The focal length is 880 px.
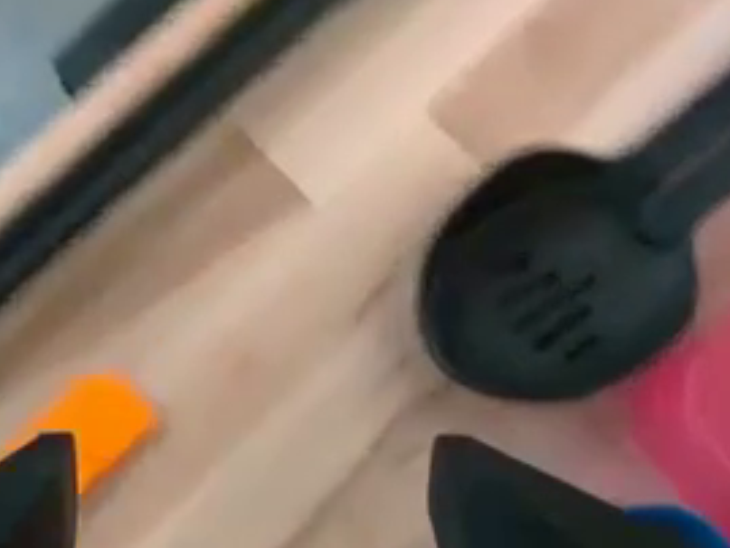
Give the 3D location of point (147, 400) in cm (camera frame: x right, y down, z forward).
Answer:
(-7.8, 4.5, 30.8)

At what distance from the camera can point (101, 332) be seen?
1.020ft

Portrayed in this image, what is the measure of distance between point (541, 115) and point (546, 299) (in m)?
0.074

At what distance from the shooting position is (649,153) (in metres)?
0.338

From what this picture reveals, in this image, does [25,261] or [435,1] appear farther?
[435,1]

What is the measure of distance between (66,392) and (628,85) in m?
0.236

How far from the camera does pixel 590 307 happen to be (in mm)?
320

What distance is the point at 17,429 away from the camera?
29.9 cm

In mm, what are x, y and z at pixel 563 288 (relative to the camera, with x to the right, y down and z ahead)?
(65, 6, 321)

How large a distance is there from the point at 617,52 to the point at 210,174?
0.518 ft

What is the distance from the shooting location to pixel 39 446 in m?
0.096

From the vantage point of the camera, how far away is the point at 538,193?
0.321 m

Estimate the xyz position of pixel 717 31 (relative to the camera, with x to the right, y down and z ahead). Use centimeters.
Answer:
(12.6, -8.9, 36.3)

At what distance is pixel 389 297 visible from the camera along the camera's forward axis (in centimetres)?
32.7

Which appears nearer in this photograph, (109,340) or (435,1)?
(109,340)

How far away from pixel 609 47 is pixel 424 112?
0.239 ft

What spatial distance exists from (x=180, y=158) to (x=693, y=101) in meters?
0.183

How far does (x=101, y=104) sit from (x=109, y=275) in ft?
0.210

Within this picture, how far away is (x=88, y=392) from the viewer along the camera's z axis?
11.92 inches

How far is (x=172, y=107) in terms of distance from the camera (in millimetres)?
319
